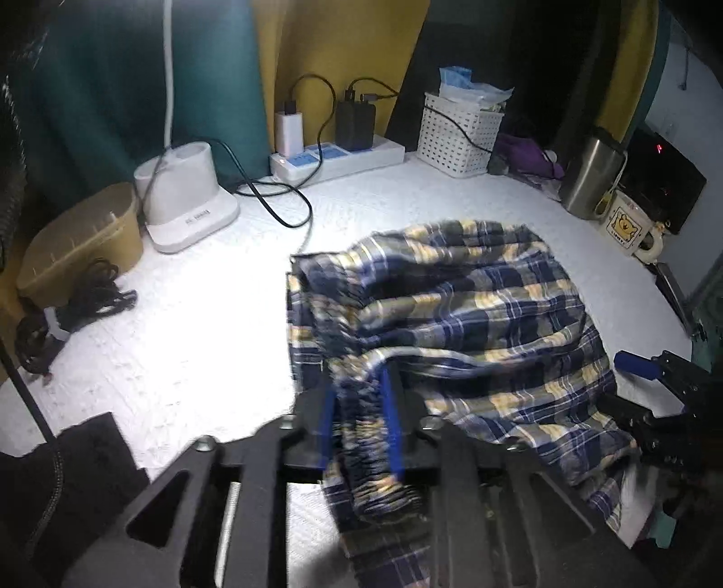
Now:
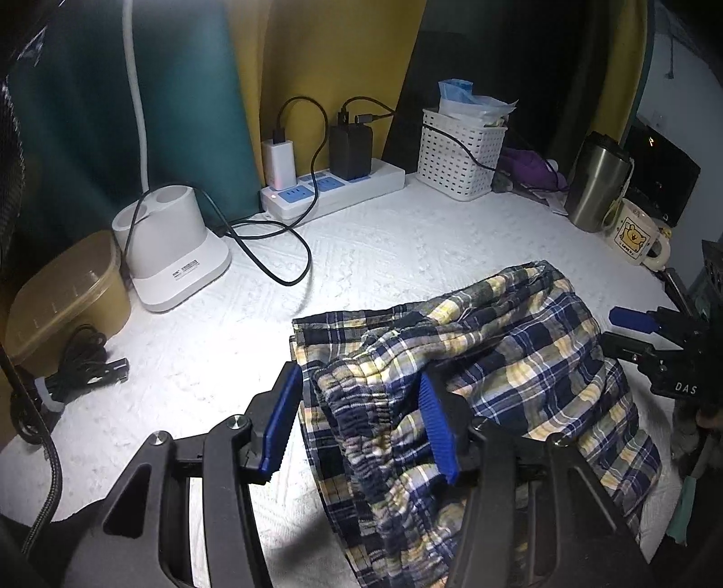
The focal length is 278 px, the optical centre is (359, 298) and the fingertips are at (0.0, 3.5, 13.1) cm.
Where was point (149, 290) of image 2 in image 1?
[162, 234]
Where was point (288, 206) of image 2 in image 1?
[294, 169]
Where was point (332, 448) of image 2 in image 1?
[316, 366]
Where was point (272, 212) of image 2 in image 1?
[279, 175]
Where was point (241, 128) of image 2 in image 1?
[257, 99]
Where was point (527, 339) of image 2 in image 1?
[498, 276]
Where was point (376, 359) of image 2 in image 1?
[350, 252]
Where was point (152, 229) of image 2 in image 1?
[170, 181]
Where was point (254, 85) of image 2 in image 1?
[271, 62]
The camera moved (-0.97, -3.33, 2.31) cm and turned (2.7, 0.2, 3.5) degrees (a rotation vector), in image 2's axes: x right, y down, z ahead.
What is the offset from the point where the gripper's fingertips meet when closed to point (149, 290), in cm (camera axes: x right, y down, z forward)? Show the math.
Match in image 1: (162, 234)
Lens distortion: too large to triangulate
Depth by eye ≈ 19.9 cm
Right of the camera ≈ -18.9 cm
Down from the camera ≈ -0.8 cm
From the fingertips = (right, down, depth) − fingertips = (-18.9, -0.8, 19.9) − (0.0, 3.5, 13.1) = (-18.9, -4.3, 6.8) cm
Would closing now pinch that exact spot? no
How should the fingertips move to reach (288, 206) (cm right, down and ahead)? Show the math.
Match in image 1: (294, 169)
Lens distortion: too large to triangulate
Depth by eye ≈ 27.0 cm
Right of the camera ≈ -7.3 cm
Down from the camera ≈ -9.5 cm
From the fingertips = (right, down, depth) − fingertips = (-7.3, -9.5, 27.0) − (0.0, 3.5, 13.1) = (-7.3, -13.0, 13.9) cm
Would closing now pinch that exact spot? no
